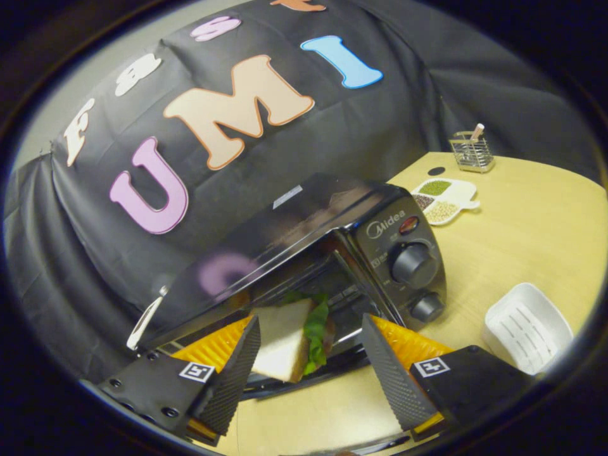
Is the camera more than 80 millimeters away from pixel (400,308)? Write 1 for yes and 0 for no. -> 1
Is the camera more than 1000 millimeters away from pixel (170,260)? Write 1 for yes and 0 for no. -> 0
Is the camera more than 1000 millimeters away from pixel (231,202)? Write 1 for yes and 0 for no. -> 0
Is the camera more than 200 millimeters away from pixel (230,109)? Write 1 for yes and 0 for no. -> 1
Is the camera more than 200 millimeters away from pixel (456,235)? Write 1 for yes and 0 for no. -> 1
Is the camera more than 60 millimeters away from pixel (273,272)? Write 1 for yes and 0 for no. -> 1
